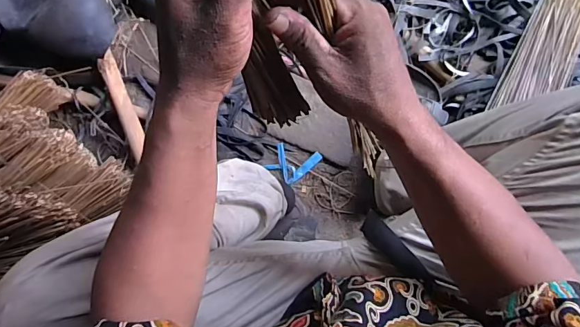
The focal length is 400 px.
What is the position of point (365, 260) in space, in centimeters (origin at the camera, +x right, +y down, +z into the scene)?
(9.3, 12.0, 49.4)

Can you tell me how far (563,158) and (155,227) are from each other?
15.30 inches

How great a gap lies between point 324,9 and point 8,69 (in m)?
0.68

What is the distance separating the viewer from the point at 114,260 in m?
0.33

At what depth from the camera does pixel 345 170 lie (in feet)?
2.47

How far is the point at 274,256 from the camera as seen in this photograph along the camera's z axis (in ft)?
1.66

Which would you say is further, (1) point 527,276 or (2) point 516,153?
(2) point 516,153

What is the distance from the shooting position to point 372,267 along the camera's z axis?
1.587ft

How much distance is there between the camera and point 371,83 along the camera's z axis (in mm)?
293

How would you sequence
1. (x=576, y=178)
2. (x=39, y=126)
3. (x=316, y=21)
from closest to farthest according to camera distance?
(x=316, y=21), (x=576, y=178), (x=39, y=126)

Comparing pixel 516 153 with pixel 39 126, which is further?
pixel 39 126

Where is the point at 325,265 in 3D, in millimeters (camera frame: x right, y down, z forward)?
(44, 128, 501)

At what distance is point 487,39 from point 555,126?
0.45 metres

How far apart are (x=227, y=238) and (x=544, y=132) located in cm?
42.3

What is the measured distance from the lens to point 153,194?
304 mm

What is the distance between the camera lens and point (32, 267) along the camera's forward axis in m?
0.41

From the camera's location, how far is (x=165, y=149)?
0.29 metres

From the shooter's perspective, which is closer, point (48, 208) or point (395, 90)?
point (395, 90)

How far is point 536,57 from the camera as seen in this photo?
740 mm

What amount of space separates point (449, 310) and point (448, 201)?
0.13 m

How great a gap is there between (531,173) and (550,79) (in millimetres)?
430

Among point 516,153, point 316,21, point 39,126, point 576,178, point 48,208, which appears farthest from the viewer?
point 39,126

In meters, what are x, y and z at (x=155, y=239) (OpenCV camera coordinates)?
(-0.107, 0.061, 0.318)
